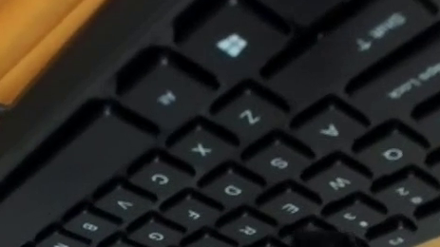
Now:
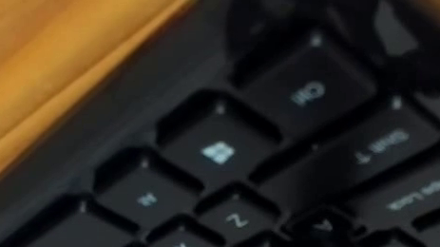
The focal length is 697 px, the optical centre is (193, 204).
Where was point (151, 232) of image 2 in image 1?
[170, 136]
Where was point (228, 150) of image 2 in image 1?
[241, 42]
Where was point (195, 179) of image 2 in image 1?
[210, 74]
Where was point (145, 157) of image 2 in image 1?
[165, 55]
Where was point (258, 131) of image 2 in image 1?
[267, 22]
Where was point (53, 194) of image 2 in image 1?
[79, 102]
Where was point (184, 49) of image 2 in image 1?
out of view
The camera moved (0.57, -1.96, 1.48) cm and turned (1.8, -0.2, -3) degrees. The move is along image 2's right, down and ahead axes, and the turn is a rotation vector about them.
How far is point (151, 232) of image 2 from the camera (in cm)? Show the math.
Match in image 1: (170, 136)
Lens distortion: small
Corrected for the turn = (170, 136) rotated by (-1.8, 0.2, 3) degrees = (175, 157)
Parallax in y = 157 - 232 = -75 px
Pixels from centre = 157 - 204 = -47 px
Depth = (focal length * move down - pixels from centre * move ahead) / parallax = (697 * (-1.96) - (-47) * 1.48) / (-75) = (-1366.12 - (-69.56)) / (-75) = -1296.56 / (-75) = 17.3 cm
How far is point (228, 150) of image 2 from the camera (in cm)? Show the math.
Match in image 1: (241, 42)
Lens distortion: small
Corrected for the turn = (241, 42) rotated by (-1.8, 0.2, 3) degrees = (251, 68)
Parallax in y = 68 - 150 = -82 px
Pixels from centre = 68 - 204 = -136 px
Depth = (focal length * move down - pixels from centre * move ahead) / parallax = (697 * (-1.96) - (-136) * 1.48) / (-82) = (-1366.12 - (-201.28)) / (-82) = -1164.84 / (-82) = 14.2 cm
